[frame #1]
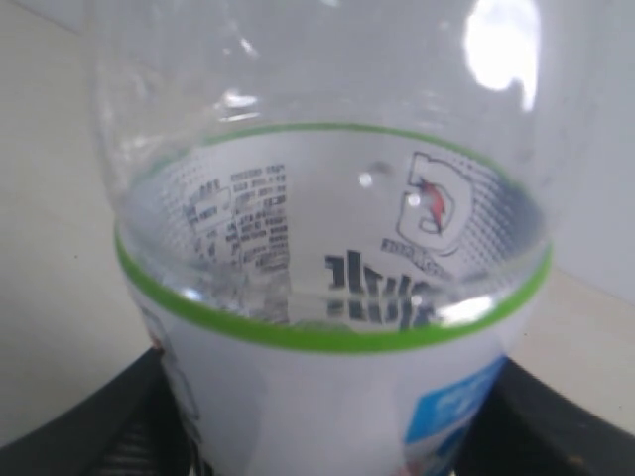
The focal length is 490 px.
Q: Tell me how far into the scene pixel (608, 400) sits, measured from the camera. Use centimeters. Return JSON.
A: {"result_cm": 27.8}
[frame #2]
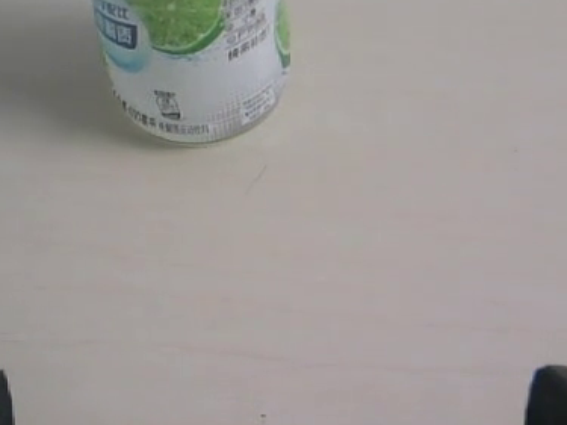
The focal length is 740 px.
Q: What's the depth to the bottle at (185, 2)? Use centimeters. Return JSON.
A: {"result_cm": 22.6}
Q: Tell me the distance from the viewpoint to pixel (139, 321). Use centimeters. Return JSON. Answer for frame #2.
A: {"result_cm": 24.9}
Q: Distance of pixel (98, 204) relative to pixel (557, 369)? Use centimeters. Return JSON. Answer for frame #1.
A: {"result_cm": 28.1}
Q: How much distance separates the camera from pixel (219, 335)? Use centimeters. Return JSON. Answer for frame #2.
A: {"result_cm": 24.6}
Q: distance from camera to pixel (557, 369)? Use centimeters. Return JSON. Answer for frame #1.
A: {"result_cm": 28.6}
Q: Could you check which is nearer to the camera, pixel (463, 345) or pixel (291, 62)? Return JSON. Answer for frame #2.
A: {"result": "pixel (463, 345)"}
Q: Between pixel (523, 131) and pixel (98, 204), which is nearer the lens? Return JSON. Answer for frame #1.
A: {"result": "pixel (98, 204)"}
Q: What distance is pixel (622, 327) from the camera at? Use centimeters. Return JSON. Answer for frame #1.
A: {"result_cm": 34.4}
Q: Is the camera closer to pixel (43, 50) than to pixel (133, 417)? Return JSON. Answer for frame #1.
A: {"result": false}
